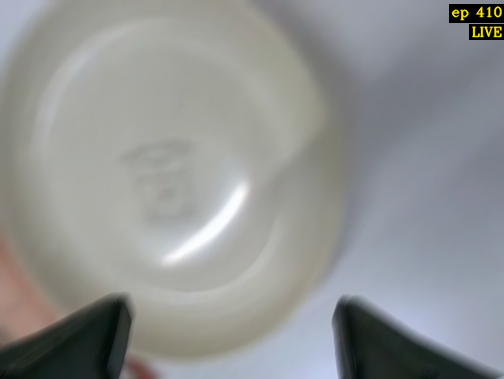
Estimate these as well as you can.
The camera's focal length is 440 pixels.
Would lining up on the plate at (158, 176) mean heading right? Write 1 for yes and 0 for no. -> 0
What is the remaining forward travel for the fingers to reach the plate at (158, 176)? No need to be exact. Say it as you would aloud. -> Eleven centimetres
